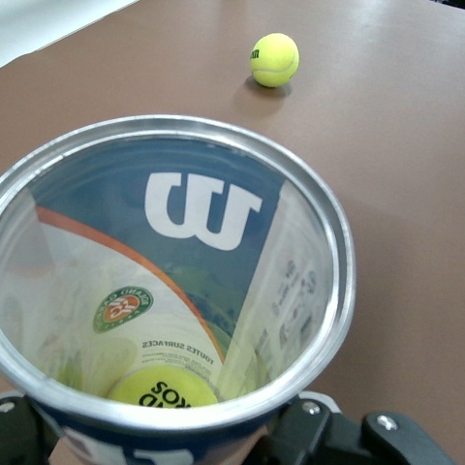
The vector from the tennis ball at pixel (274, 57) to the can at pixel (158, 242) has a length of 41.1 centimetres.
